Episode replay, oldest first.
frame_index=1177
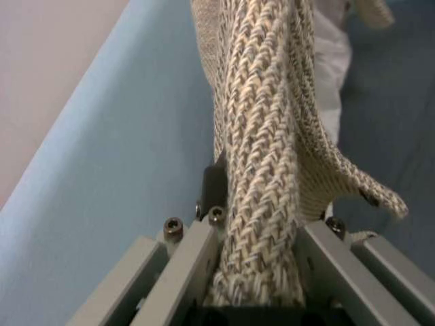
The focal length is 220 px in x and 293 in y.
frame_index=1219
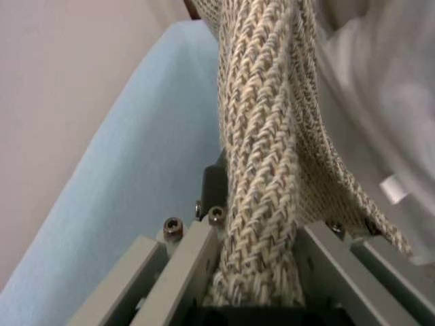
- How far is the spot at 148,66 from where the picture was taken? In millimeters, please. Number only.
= 496
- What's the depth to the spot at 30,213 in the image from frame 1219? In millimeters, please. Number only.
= 385
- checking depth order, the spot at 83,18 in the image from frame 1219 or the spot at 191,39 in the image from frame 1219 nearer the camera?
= spot at 83,18 in the image from frame 1219
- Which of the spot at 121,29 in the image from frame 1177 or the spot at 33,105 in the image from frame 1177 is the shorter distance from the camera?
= spot at 33,105 in the image from frame 1177
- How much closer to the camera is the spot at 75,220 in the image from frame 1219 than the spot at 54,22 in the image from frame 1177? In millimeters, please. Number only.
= 163
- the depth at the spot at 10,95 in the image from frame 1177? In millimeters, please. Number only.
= 467
